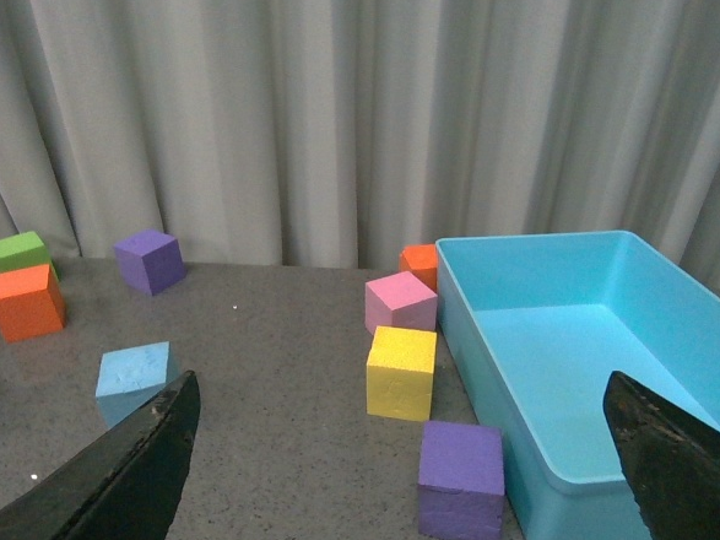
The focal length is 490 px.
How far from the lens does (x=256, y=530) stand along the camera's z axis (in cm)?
35.9

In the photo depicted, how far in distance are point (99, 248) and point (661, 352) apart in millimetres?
747

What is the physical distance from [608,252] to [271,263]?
44.8 cm

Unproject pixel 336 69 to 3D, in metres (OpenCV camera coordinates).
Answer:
(-0.028, -0.236, 0.575)

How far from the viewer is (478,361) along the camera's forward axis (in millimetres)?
425

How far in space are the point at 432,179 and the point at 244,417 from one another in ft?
1.270

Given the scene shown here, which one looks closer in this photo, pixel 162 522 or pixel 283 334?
pixel 162 522

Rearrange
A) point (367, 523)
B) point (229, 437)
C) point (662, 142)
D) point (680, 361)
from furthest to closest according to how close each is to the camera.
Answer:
point (662, 142), point (680, 361), point (229, 437), point (367, 523)

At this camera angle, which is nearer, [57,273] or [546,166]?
[546,166]

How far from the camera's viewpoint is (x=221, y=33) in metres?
0.555

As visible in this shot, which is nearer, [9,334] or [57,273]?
[9,334]

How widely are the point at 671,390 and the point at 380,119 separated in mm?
457

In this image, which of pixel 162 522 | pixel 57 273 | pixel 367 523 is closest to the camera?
pixel 162 522

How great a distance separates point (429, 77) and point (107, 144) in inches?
16.27

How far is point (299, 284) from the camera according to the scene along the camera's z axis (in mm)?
663

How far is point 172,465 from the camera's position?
3.36 inches

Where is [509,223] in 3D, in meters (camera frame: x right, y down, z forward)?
(0.207, -0.064, 0.679)

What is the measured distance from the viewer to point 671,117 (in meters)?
0.627

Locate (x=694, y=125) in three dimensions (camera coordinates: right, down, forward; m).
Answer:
(0.419, -0.180, 0.614)

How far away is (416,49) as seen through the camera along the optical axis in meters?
0.581

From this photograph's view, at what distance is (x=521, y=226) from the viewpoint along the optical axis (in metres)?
0.669

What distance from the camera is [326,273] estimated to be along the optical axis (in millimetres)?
690

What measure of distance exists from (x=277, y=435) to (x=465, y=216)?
1.463 ft
